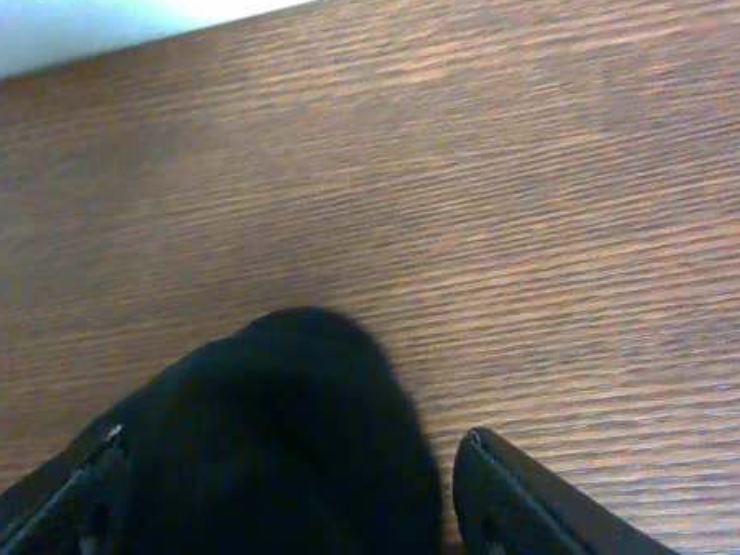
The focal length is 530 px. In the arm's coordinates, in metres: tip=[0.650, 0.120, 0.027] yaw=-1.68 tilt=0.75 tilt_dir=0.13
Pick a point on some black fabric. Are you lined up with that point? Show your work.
Black fabric: pixel (284, 465)
Where the gripper would land if lowered vertically: (317, 446)
Error right in the image ≈ -0.008 m
Error up in the image ≈ -0.005 m
Image right, in the arm's axes = (cos(yaw), sin(yaw)) = (cos(-1.68), sin(-1.68)) = (-0.109, -0.994)
Image up, in the arm's axes = (-sin(yaw), cos(yaw)) = (0.994, -0.109)
Move = error right · image right + error up · image up = -0.008 · (-0.109, -0.994) + (-0.005) · (0.994, -0.109) = (-0.004, 0.008) m
Target = tip + move = (0.650, 0.120) + (-0.004, 0.008) = (0.646, 0.128) m
Length of the move = √((-0.004)² + 0.008²) = 0.009 m
Lined up (within 0.02 m)? 0.009 < 0.02, so yes
